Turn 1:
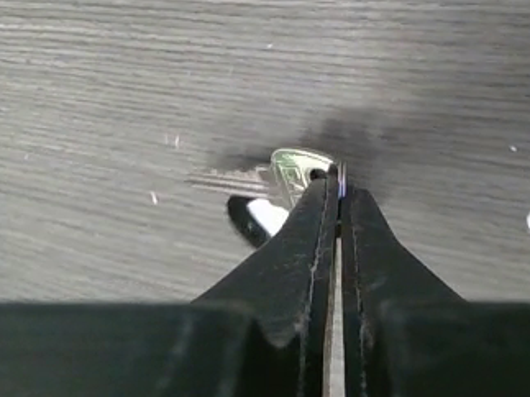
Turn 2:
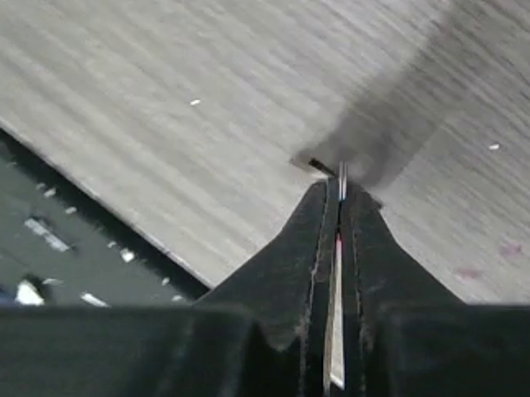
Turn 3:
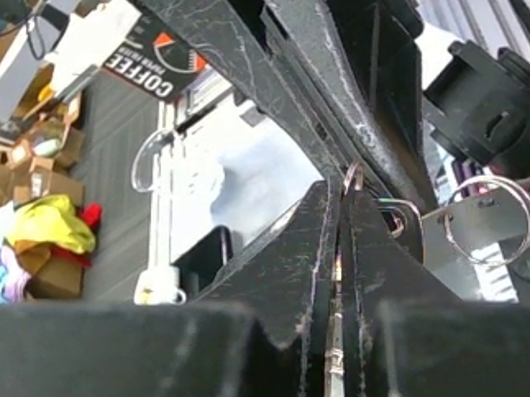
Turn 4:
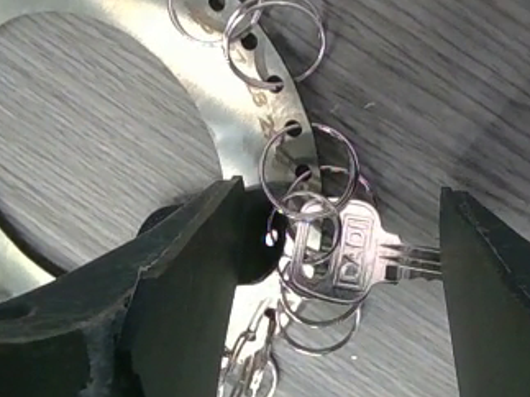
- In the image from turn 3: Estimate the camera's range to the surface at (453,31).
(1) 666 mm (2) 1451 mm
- 1
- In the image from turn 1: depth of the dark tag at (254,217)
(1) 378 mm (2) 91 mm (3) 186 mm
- 3
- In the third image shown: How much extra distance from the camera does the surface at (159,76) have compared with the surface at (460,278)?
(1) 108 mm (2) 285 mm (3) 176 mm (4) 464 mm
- 4
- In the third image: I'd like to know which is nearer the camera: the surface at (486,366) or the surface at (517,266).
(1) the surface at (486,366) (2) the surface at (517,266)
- 1
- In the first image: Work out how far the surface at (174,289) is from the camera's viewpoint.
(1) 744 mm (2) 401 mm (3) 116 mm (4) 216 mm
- 4
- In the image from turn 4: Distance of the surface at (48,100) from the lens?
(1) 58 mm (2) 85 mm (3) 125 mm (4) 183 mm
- 4
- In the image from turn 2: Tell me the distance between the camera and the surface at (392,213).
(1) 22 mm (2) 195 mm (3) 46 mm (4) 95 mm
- 2
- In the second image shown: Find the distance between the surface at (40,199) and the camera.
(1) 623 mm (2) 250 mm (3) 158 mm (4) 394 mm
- 2
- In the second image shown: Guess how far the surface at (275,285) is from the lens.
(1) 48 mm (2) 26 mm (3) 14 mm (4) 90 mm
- 4
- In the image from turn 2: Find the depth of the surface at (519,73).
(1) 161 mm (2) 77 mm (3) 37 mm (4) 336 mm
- 1
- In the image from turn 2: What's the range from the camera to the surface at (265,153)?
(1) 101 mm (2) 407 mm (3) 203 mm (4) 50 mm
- 3
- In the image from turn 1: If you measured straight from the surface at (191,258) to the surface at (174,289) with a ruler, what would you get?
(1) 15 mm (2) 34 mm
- 1
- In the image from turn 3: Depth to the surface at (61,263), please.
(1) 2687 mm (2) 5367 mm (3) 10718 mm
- 1
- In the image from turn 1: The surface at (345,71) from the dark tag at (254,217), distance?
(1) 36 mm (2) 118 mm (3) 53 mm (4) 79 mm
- 3
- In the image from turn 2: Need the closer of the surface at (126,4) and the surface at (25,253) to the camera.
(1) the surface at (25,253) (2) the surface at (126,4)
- 2
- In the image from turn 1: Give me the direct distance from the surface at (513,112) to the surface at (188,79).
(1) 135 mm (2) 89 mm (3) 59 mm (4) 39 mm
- 2
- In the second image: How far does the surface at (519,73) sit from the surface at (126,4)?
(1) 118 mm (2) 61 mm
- 1
